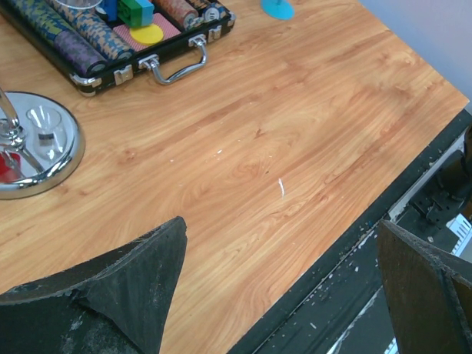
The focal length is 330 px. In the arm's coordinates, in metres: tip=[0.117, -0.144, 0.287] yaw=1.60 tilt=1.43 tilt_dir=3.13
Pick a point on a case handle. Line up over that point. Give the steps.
Case handle: pixel (148, 63)
Where the gripper would land: (208, 320)
Offset right in the image ≈ -0.133 m
Offset up in the image ≈ 0.344 m
Image right, in the arm's axes = (cos(yaw), sin(yaw)) = (cos(1.60), sin(1.60)) = (-0.029, 1.000)
Image up, in the arm's axes = (-sin(yaw), cos(yaw)) = (-1.000, -0.029)
Move = offset right * image right + offset up * image up = -0.133 * (-0.029, 1.000) + 0.344 * (-1.000, -0.029) = (-0.340, -0.143) m
Target = tip + move = (0.117, -0.144) + (-0.340, -0.143) = (-0.223, -0.287) m
Length of the move = sqrt((-0.340)^2 + (-0.143)^2) = 0.369 m
Lined up before moving (within 0.02 m)? 0.369 >= 0.02, so no
